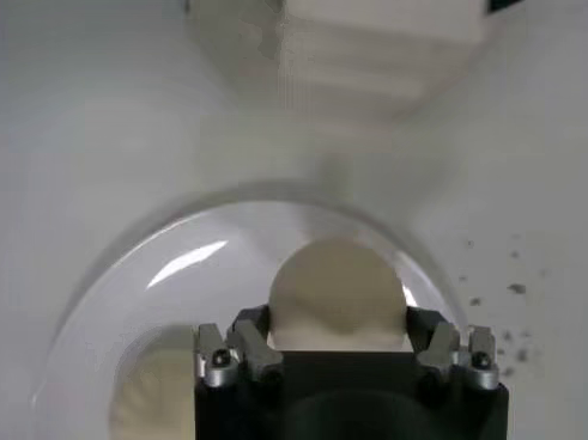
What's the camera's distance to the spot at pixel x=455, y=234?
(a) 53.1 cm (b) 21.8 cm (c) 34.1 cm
(c)
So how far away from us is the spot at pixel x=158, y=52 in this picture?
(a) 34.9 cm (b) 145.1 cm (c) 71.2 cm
(a)
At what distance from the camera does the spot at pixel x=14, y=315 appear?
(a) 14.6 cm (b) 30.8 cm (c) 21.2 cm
(b)
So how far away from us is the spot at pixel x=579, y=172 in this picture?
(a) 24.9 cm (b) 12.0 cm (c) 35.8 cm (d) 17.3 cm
(c)
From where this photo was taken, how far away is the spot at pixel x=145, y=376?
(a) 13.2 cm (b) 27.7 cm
(b)
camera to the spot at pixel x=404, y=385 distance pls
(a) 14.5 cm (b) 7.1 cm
(a)
